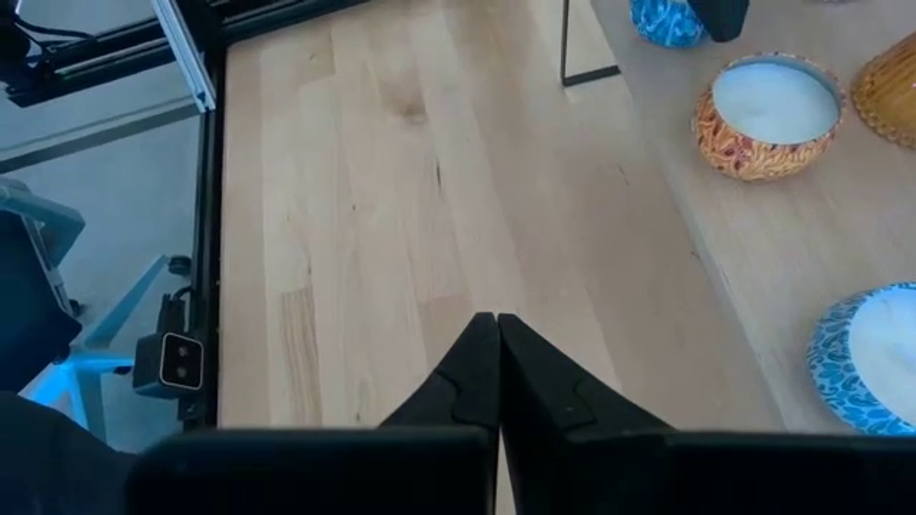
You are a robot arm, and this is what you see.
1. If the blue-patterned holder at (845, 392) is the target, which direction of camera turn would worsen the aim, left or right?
Left
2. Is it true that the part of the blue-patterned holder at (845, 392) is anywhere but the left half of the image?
Yes
